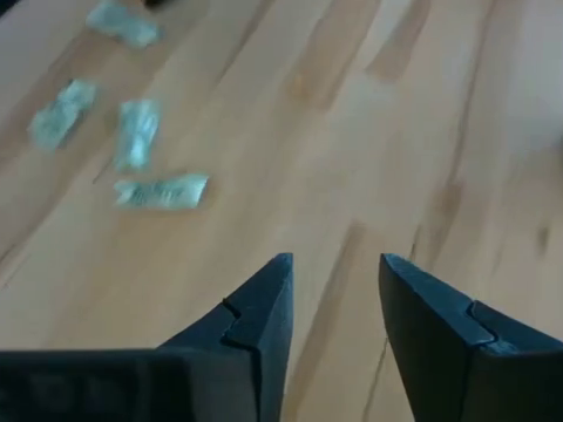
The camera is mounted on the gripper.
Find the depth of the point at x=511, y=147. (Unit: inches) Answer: 11.0 in
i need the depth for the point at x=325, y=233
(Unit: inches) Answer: 9.8 in
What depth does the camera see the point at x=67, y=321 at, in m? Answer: 0.223 m
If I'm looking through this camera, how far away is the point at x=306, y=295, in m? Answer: 0.231 m
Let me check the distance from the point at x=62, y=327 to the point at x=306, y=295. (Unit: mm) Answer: 138 mm
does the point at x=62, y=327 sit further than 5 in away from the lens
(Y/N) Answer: Y
